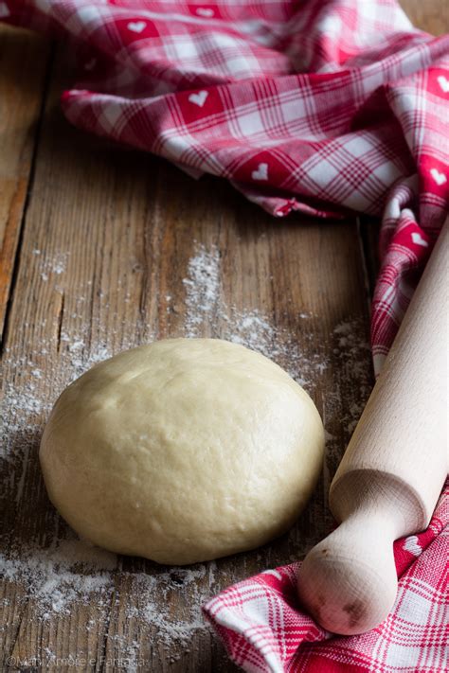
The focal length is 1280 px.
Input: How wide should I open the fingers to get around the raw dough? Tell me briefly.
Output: Just about 13.2 cm.
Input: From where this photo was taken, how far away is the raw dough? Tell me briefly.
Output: About 59.5 cm.
